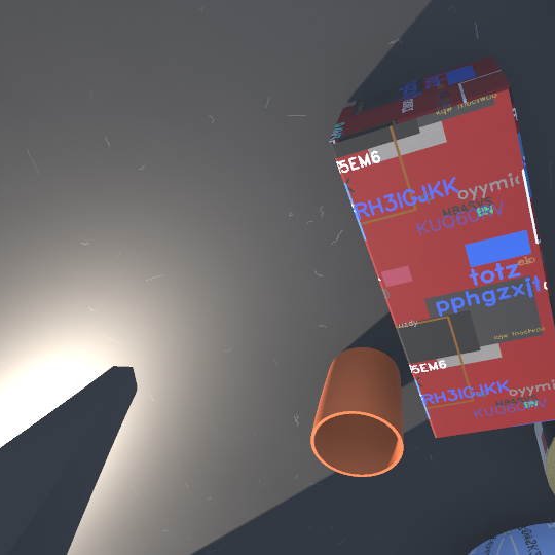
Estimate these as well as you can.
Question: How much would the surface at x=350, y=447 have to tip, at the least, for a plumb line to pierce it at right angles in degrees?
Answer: 88 degrees

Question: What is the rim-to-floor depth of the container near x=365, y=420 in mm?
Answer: 40 mm

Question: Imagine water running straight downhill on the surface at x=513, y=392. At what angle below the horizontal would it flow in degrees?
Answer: 0 degrees

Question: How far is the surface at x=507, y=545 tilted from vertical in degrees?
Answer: 18 degrees

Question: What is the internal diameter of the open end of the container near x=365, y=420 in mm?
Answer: 35 mm

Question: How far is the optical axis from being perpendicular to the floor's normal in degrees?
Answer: 56 degrees

